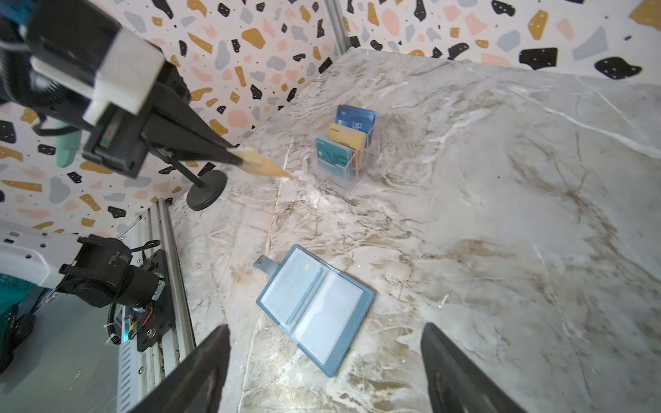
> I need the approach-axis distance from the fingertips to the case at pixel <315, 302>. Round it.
It's 0.16 metres.
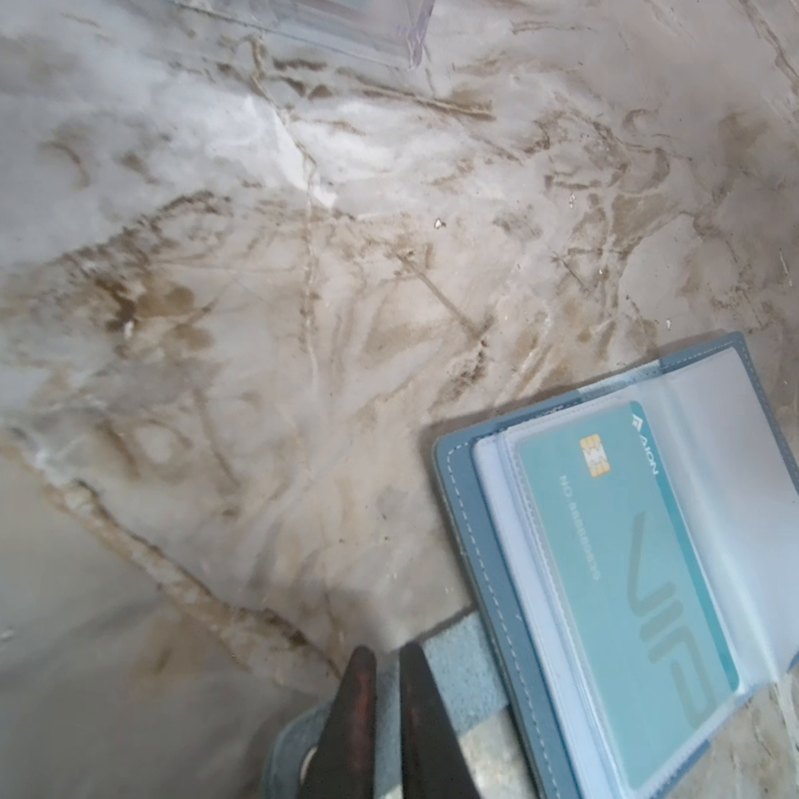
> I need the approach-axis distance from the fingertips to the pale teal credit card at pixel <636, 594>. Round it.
It's 0.03 metres.
